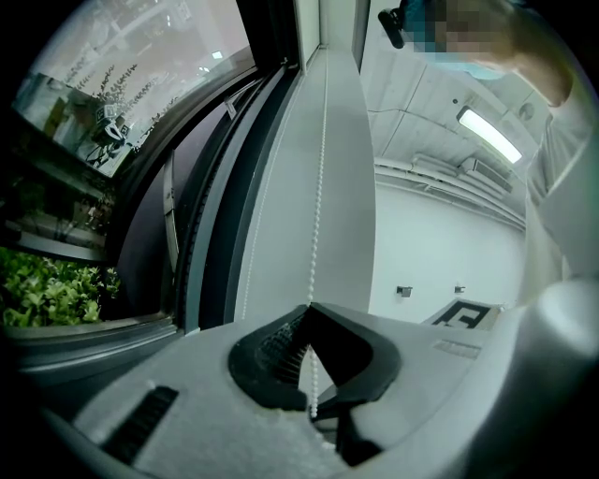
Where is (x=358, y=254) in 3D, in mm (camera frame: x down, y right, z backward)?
(26, 93, -222)

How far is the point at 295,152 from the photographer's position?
278mm

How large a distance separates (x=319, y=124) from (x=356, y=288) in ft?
1.226

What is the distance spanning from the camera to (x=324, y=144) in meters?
0.275

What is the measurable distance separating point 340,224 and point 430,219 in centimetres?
227.9

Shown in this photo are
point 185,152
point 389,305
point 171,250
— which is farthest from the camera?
point 389,305

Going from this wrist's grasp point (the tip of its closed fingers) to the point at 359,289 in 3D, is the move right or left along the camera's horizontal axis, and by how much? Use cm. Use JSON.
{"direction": "right", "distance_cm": 8.4}

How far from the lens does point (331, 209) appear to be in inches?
9.57

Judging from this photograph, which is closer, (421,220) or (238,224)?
(238,224)

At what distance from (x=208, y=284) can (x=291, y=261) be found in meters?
0.147

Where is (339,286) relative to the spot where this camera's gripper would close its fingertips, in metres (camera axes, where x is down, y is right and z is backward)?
(0.024, 0.051, -0.106)

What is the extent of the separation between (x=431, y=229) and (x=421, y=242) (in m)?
0.295

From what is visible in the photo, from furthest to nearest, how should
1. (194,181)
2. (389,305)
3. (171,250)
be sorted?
(389,305) > (194,181) > (171,250)

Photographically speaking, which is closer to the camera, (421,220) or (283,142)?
(283,142)

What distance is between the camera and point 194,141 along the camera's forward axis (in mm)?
328

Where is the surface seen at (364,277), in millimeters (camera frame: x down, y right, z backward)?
(62, 100, -213)

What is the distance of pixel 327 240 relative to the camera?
23.3 centimetres

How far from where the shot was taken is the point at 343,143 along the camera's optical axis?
0.889 feet

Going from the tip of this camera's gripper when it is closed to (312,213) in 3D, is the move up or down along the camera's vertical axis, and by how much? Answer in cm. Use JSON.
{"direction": "up", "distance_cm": 9.8}

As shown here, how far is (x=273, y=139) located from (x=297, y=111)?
133 mm

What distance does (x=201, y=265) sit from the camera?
185 mm

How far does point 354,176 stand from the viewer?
25.1cm

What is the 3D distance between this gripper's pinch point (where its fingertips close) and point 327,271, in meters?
0.118

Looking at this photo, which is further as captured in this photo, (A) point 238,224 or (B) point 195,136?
(B) point 195,136

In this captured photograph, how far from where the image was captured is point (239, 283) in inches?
8.78

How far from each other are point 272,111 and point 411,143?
1.981 m

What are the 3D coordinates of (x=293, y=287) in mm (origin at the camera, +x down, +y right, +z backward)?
(81, -15, -225)
